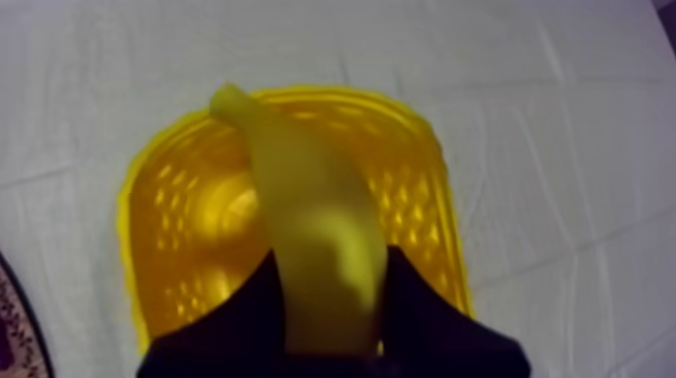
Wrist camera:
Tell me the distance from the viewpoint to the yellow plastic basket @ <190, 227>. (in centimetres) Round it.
26 cm
